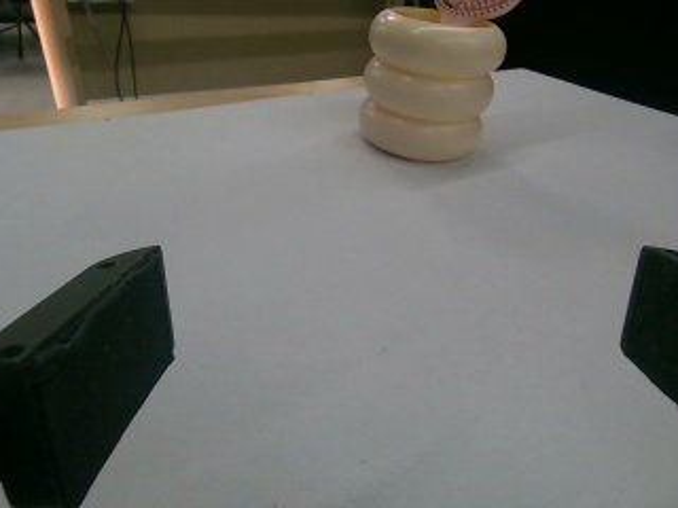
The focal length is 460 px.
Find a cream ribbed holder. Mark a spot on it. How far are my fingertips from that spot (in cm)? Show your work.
Where the fingertips would meet: at (388, 262), depth ≈ 11.2 cm
Cream ribbed holder: at (435, 60), depth ≈ 31.9 cm
Ahead = object depth - fingertip depth = 31.9 - 11.2 = 20.7 cm
Right of the fingertips ≈ 5.1 cm
Down from the fingertips ≈ -13.7 cm
Total distance = √(ahead² + right² + down²) = √(20.7² + 5.1² + (-13.7)²) = 25.3 cm
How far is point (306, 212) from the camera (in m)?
0.288
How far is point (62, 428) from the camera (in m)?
0.061
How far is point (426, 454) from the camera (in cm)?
16.1
